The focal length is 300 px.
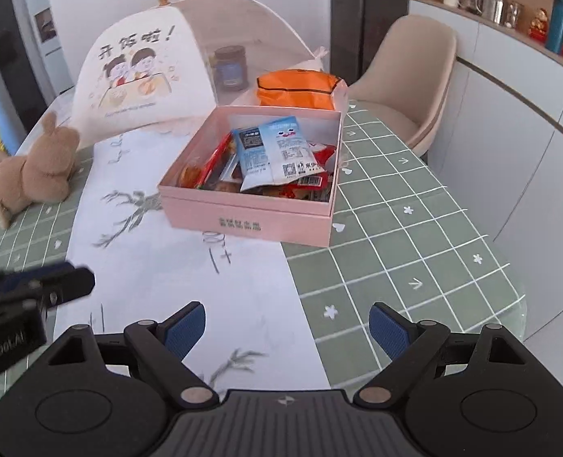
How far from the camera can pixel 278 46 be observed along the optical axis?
2.384 ft

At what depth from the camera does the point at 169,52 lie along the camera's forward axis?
482 millimetres

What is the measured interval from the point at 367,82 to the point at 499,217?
0.80m

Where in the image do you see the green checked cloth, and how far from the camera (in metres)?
[396,254], 0.327 metres

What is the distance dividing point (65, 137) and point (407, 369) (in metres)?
0.56

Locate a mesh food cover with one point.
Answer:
(140,71)

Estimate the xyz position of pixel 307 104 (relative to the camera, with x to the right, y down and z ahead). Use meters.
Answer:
(0.045, -0.216, 0.498)

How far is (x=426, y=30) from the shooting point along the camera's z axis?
91.5 cm

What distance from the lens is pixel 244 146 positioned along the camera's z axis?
14.19 inches

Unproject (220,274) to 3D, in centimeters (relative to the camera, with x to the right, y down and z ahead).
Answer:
(-6.7, 5.0, 32.3)

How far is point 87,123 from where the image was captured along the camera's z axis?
0.51 meters

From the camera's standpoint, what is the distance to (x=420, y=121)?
3.445ft

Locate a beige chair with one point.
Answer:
(412, 75)

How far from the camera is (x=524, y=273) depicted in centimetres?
86.3

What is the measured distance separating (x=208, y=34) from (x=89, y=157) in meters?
0.45

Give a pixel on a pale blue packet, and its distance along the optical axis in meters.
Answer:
[278,150], 0.343 meters

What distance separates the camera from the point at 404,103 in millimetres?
1099

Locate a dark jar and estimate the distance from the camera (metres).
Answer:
(230, 68), 0.589 metres

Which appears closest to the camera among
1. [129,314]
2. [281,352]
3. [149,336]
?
[149,336]

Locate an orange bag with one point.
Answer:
[296,89]

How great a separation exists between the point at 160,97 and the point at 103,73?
161 mm

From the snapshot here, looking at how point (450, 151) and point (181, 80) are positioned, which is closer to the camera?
point (181, 80)

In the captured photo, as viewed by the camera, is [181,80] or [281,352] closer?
[281,352]
